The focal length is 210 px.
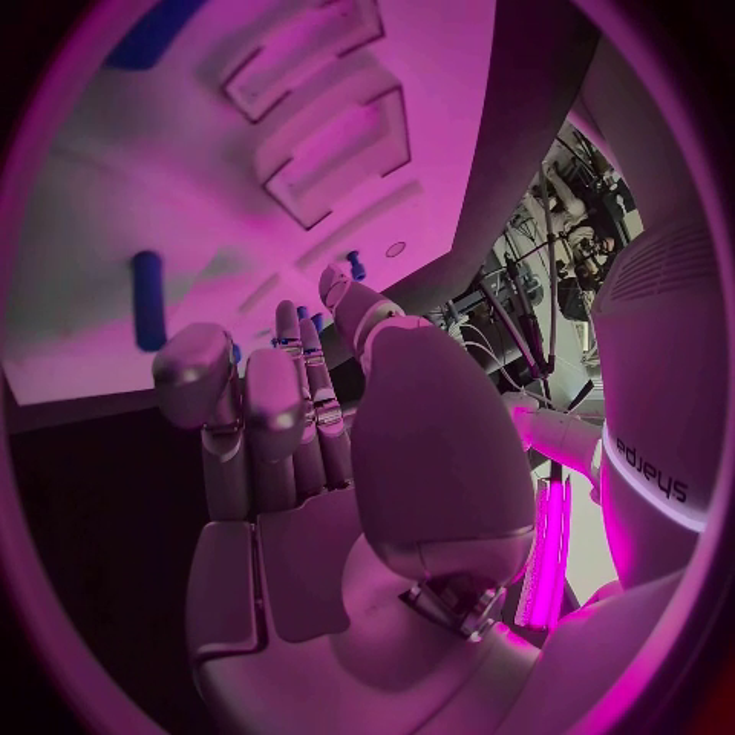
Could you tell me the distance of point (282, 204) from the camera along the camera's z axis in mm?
82

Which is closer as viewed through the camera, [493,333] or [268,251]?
[268,251]

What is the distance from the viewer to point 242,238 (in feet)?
0.35

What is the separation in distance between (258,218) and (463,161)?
154mm

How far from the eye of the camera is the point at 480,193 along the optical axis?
0.17 m

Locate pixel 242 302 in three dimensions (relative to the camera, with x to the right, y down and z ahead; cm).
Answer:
(-10.6, -4.5, 16.1)

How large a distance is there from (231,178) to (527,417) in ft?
1.97

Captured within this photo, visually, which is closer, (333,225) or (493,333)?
(333,225)

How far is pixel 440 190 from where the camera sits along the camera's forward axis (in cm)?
14.4

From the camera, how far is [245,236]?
108 millimetres

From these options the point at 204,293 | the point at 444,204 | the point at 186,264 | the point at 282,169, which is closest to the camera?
the point at 282,169

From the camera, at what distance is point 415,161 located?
0.355 ft

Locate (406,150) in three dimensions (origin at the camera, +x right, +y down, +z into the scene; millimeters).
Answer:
(22, -86, 80)

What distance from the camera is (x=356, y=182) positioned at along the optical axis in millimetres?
93

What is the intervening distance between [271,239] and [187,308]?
8.3cm

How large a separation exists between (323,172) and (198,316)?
0.14 metres

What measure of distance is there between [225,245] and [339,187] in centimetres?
7.6

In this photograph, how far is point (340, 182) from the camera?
0.09 metres

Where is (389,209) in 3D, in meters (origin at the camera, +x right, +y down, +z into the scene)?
(0.021, -0.095, 0.138)

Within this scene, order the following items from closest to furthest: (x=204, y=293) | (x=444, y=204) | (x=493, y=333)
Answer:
(x=204, y=293), (x=444, y=204), (x=493, y=333)

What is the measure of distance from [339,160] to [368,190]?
49 mm

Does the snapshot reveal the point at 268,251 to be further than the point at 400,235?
No

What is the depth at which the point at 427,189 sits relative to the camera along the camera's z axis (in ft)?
0.45
